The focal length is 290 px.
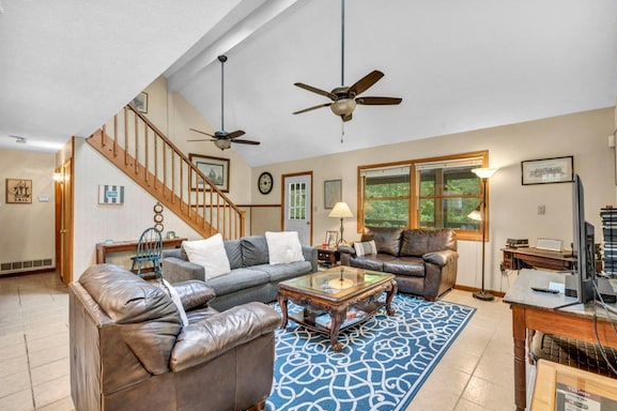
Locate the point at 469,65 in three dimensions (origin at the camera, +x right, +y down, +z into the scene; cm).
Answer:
(192, -166, 348)

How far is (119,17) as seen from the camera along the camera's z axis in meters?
1.57

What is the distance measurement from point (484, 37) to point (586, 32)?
0.84 meters

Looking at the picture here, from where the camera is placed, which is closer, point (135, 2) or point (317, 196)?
point (135, 2)

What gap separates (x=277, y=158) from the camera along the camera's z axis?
696 centimetres

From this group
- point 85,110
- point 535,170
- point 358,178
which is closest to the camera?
point 85,110

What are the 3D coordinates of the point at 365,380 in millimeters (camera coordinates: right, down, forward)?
(403, 1244, 2055)

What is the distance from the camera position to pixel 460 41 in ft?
10.7

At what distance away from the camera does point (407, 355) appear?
7.87ft

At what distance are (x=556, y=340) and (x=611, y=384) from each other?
29.9 inches

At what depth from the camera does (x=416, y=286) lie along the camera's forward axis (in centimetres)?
385

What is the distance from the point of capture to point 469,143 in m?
4.37

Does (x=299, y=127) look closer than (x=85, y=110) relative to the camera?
No

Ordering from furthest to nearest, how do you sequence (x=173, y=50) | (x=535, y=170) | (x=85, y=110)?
1. (x=535, y=170)
2. (x=85, y=110)
3. (x=173, y=50)

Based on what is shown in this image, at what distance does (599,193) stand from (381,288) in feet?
9.42

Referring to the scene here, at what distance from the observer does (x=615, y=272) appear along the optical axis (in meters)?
2.10

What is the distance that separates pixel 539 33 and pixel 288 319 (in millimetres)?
3804

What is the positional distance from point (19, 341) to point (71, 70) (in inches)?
98.1

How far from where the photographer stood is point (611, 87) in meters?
3.19

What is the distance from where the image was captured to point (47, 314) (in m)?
3.33

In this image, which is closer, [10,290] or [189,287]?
[189,287]

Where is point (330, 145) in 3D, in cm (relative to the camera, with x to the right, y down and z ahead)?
(45, -121, 581)

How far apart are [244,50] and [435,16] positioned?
2.82 meters
